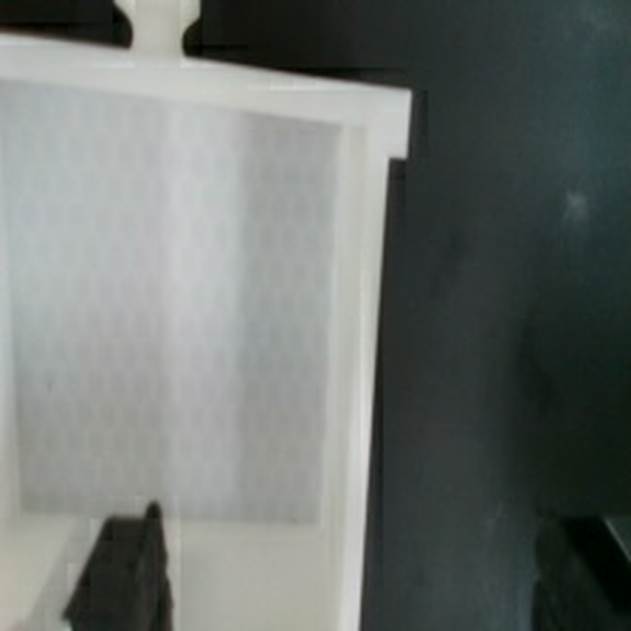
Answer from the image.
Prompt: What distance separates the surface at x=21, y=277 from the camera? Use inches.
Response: 5 inches, roughly.

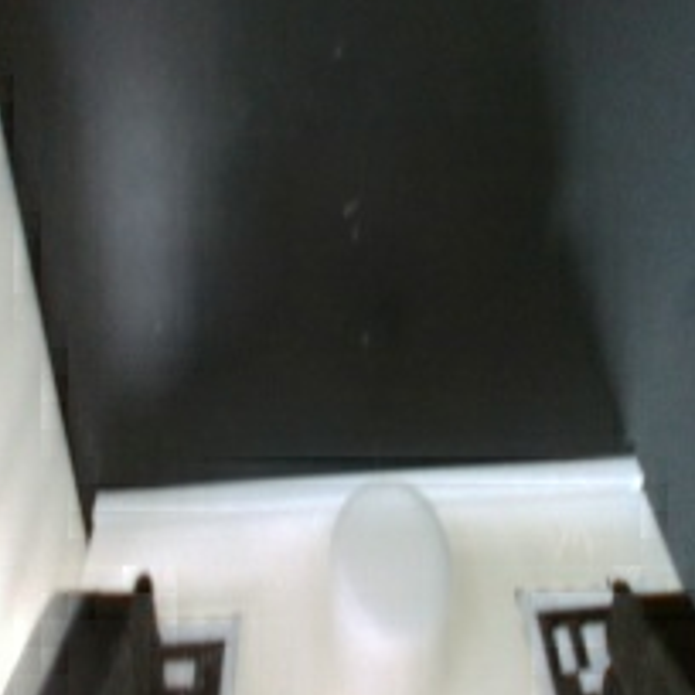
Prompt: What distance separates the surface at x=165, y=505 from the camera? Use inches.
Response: 4 inches, roughly.

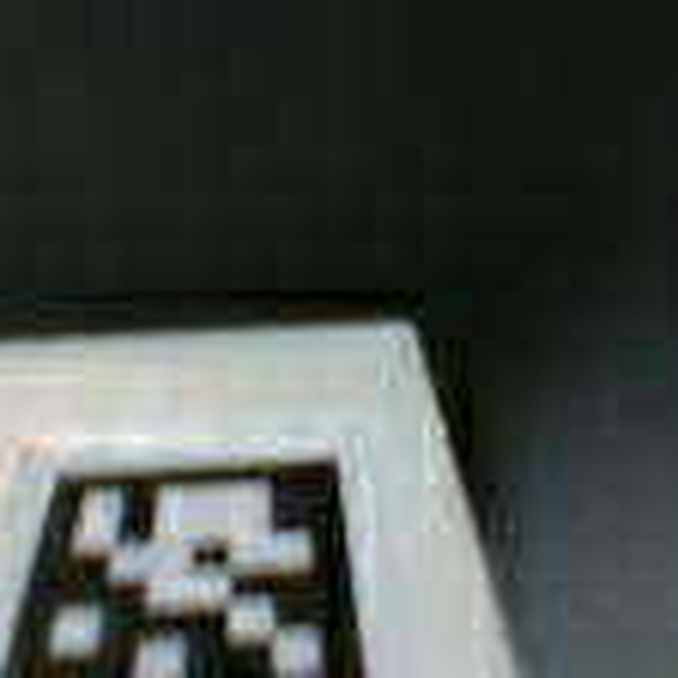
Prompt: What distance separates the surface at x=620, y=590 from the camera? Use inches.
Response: 4 inches, roughly.

